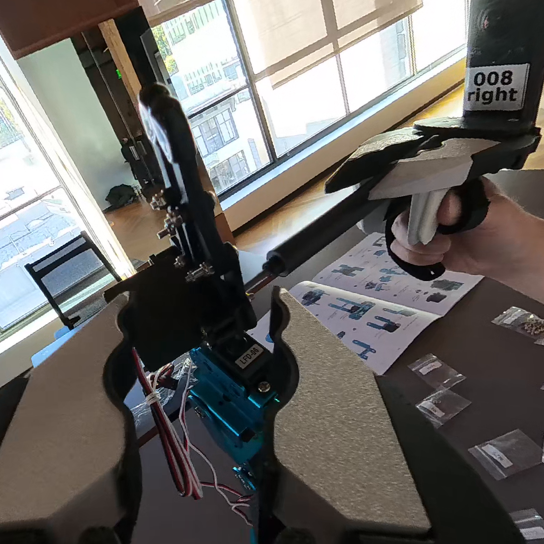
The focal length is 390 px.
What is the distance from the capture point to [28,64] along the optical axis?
8.687 feet

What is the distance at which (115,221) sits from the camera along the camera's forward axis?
122.25 inches

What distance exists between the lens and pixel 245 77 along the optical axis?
4.208 meters

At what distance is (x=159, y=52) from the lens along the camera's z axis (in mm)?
2927

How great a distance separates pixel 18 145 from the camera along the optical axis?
2.949m

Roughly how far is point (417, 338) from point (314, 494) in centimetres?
61.1

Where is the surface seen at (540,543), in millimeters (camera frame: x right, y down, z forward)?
(238, 250, 364)

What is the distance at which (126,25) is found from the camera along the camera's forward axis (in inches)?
111.12

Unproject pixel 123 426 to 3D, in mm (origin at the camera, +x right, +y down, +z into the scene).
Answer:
(-31, 32, 71)

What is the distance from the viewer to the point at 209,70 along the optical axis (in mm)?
3938

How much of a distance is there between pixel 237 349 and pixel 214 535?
0.375 metres

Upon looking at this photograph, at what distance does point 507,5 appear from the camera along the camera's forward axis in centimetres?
29.3

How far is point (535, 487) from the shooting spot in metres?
0.409

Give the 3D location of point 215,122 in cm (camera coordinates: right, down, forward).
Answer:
(-63.5, -144.7, 409.0)
